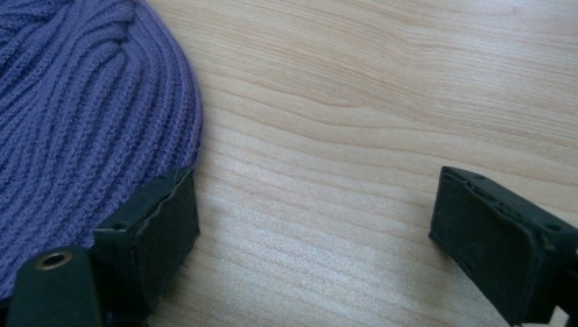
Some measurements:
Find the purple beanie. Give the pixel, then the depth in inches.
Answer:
89,109, 3.9 inches
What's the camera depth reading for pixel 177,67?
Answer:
about 4.4 inches
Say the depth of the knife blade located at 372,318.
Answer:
I don't see the knife blade anywhere in the frame.
